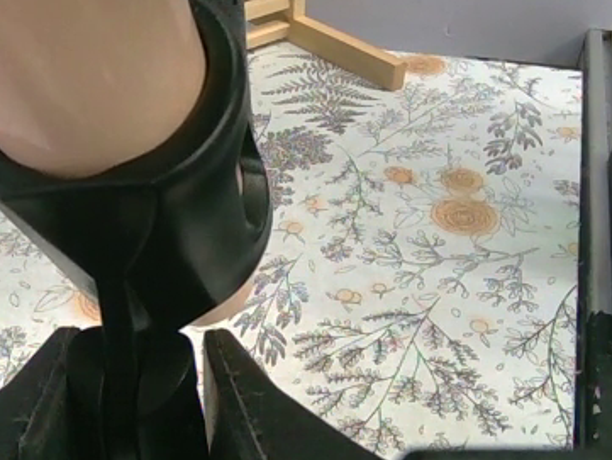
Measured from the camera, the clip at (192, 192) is 104 millimetres away.
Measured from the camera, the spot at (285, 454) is 83 millimetres away.
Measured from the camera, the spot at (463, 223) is 469 millimetres away.
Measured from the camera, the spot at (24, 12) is 78 millimetres away.
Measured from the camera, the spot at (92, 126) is 93 millimetres away.
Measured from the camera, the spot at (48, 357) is 117 millimetres away.
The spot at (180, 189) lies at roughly 103 millimetres from the camera.
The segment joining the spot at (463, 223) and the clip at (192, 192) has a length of 381 millimetres.
